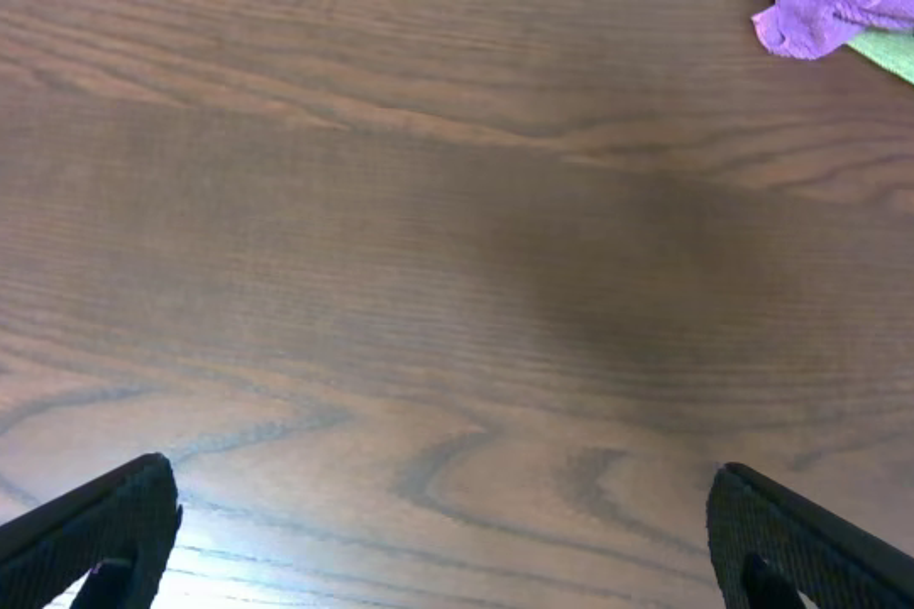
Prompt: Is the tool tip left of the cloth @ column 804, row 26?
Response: yes

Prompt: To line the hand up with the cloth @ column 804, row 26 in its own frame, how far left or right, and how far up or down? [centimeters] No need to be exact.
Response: The gripper should go 25 cm to the right and 9 cm up.

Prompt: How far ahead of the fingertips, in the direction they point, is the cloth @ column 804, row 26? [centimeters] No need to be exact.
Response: 35 cm along the approach axis.

